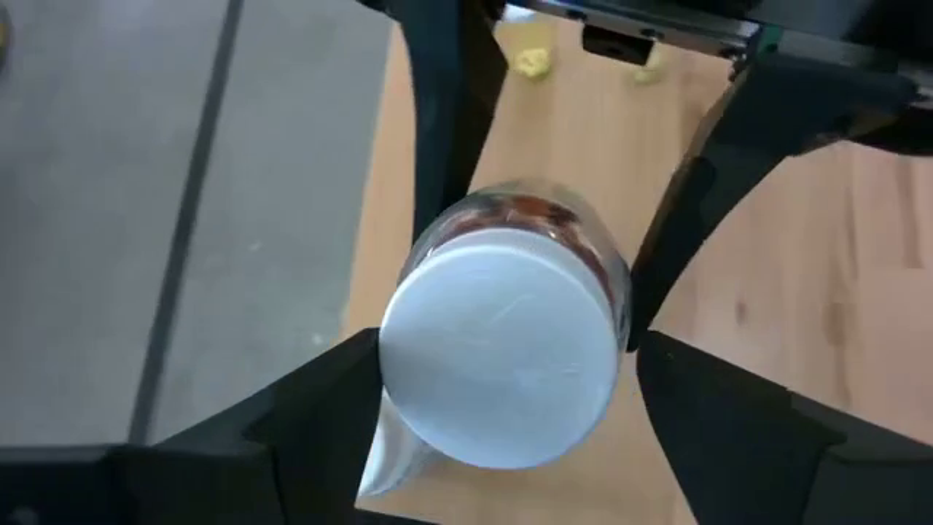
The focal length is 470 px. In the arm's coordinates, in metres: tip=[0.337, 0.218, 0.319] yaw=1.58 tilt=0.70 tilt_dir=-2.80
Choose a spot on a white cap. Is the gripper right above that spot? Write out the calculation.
White cap: pixel (496, 363)
Where the gripper would land: (514, 348)
Gap right in the image ≈ -0.001 m
Gap up in the image ≈ -0.005 m
Image right, in the arm's axes = (cos(yaw), sin(yaw)) = (cos(1.58), sin(1.58)) = (-0.009, 1.000)
Image up, in the arm's axes = (-sin(yaw), cos(yaw)) = (-1.000, -0.009)
Move = gap right * image right + gap up * image up = -0.001 * (-0.009, 1.000) + (-0.005) * (-1.000, -0.009) = (0.005, -0.001) m
Target = tip + move = (0.337, 0.218) + (0.005, -0.001) = (0.342, 0.217) m
Length of the move = sqrt(0.005^2 + (-0.001)^2) = 0.005 m
Lined up (within 0.02 m)? 0.005 < 0.02, so yes
